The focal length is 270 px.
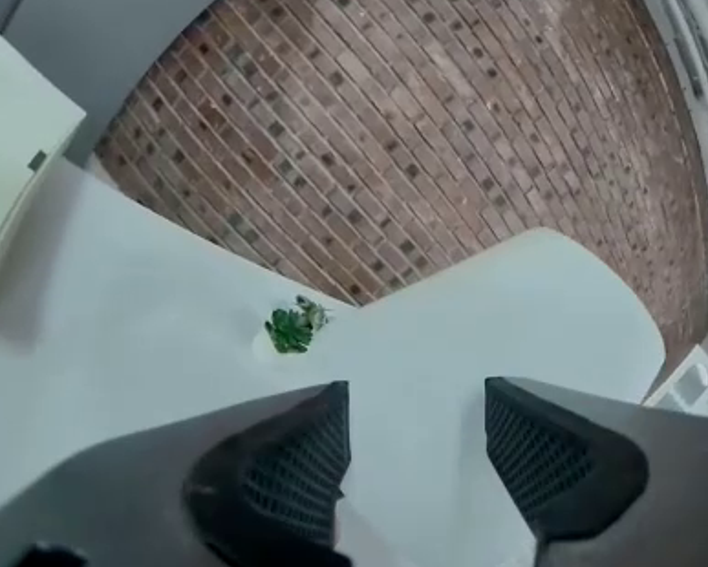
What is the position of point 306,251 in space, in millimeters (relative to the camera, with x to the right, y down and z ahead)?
(-164, -107, 958)

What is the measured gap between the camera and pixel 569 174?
80.4 cm

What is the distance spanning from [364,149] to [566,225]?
0.855 metres

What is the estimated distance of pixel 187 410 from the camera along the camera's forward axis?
0.911 ft

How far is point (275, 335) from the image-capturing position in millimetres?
389

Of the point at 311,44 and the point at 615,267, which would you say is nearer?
the point at 311,44

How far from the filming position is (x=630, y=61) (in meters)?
0.570

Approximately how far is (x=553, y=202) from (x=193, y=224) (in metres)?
1.335

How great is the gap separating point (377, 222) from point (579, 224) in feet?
2.777

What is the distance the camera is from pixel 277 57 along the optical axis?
27.82 inches

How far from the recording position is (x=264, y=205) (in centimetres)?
89.9

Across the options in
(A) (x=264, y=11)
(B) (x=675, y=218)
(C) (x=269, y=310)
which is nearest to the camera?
(C) (x=269, y=310)

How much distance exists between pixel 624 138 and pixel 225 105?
1.563 metres

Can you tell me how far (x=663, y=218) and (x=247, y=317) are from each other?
71.92 inches

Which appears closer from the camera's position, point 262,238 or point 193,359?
point 193,359

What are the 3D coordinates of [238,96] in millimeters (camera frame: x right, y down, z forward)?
(-392, -571, 759)

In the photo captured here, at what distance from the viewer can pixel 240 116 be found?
2.574 ft

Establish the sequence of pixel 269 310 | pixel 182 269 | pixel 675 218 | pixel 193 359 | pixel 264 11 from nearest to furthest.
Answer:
pixel 193 359 → pixel 182 269 → pixel 269 310 → pixel 264 11 → pixel 675 218

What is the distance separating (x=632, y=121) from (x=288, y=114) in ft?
4.617

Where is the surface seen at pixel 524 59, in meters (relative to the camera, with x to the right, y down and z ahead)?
(0.553, -0.777, 0.647)

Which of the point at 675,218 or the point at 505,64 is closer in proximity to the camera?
the point at 505,64

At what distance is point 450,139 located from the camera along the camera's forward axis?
786 mm

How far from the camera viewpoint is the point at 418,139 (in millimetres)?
792
